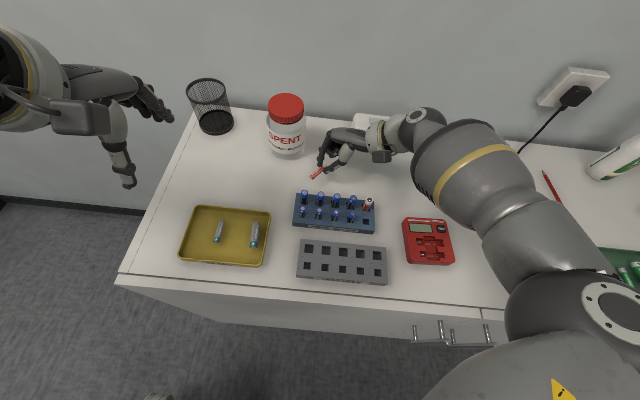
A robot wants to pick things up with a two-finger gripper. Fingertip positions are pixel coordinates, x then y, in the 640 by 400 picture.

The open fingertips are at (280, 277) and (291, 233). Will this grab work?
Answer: No

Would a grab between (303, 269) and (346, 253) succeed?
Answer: No

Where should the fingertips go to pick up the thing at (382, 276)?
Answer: [[340, 288], [342, 241]]

